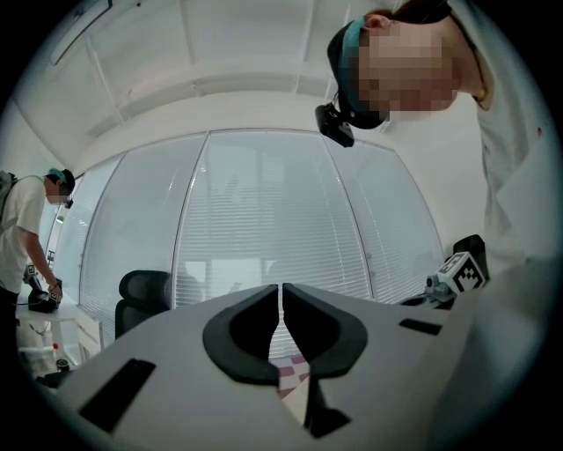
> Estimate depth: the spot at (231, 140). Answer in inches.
39.4 inches
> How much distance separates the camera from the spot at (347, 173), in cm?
99.4 centimeters
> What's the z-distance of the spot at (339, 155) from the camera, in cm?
107.3 centimeters
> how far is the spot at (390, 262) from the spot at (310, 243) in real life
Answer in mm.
599 millimeters
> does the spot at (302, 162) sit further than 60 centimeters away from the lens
Yep
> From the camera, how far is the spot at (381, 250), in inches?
30.0 inches
